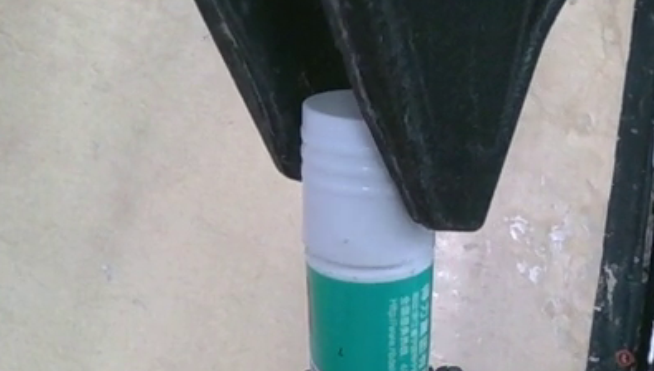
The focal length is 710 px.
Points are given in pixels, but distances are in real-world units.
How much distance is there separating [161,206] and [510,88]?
0.253m

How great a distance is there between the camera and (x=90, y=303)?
30.8 centimetres

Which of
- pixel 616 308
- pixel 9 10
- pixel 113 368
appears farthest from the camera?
pixel 616 308

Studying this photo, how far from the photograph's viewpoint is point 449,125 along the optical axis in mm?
89

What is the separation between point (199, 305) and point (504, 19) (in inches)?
9.96

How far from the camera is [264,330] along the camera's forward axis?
0.321 meters

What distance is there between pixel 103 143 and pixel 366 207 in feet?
0.825

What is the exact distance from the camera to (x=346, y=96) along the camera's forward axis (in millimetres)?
101

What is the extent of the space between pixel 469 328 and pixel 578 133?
0.426 ft

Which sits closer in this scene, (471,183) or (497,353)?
(471,183)

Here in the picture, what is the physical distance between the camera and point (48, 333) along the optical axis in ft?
0.991

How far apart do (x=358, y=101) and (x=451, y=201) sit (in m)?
0.018

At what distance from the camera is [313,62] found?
0.101 meters

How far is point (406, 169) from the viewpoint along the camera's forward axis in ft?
0.298

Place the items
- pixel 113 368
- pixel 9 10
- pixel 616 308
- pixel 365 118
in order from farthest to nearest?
pixel 616 308 > pixel 9 10 > pixel 113 368 > pixel 365 118

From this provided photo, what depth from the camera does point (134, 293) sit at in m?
0.313

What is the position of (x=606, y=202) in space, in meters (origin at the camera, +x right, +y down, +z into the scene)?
(0.156, 0.009, 0.382)

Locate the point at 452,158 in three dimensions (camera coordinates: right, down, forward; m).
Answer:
(0.016, -0.003, 0.092)

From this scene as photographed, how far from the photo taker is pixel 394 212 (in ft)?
0.320

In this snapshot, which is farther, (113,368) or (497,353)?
(497,353)

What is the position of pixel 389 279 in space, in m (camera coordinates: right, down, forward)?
(0.009, 0.013, 0.100)

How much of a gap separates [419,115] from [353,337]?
0.116ft
